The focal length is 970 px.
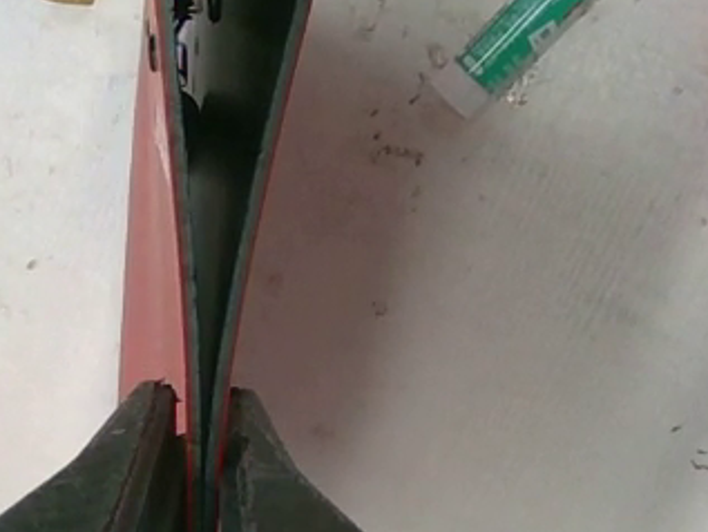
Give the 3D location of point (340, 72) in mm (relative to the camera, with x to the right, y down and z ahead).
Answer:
(-6, -77, 393)

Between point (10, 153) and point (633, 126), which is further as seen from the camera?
point (10, 153)

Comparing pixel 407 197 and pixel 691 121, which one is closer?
pixel 691 121

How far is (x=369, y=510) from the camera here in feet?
1.306

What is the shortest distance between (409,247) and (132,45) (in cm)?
15.2

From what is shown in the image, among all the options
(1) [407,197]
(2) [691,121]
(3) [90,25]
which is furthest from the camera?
(3) [90,25]

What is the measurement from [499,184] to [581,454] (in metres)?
0.106

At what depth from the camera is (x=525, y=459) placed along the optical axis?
37.8cm

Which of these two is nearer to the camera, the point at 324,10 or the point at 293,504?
the point at 293,504

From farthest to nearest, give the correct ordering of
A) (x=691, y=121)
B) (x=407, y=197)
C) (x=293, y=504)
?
(x=407, y=197) > (x=691, y=121) > (x=293, y=504)

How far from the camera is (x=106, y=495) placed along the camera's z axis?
9.5 centimetres

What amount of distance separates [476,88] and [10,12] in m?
0.223

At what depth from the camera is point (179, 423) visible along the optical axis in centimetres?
12.1

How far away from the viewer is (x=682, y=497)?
0.362 metres

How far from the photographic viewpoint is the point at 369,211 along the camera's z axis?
392 millimetres

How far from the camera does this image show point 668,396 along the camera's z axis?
362 millimetres

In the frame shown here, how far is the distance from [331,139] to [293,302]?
0.069m

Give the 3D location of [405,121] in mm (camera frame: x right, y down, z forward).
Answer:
(19, -56, 386)

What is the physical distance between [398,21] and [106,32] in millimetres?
133

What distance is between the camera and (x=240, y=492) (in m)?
0.097

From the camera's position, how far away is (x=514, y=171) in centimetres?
37.4

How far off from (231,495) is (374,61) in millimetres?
308

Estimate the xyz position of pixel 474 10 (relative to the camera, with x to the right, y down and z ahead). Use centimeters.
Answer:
(4.4, -9.6, 37.6)
